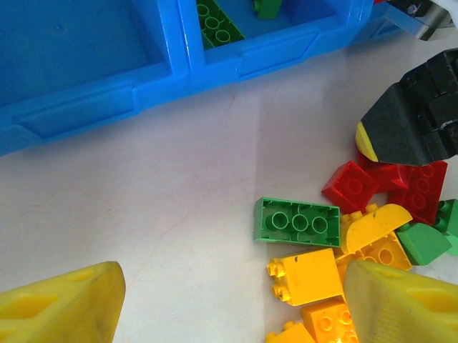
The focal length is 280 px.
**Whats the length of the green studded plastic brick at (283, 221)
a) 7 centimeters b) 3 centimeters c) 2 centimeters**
a)

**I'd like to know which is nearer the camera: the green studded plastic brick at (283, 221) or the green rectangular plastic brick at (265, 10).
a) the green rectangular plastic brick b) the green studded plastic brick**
b)

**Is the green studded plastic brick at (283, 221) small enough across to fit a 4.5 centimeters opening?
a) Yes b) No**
a)

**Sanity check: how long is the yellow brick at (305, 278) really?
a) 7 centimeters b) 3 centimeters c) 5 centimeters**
c)

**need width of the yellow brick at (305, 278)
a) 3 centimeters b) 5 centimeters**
a)

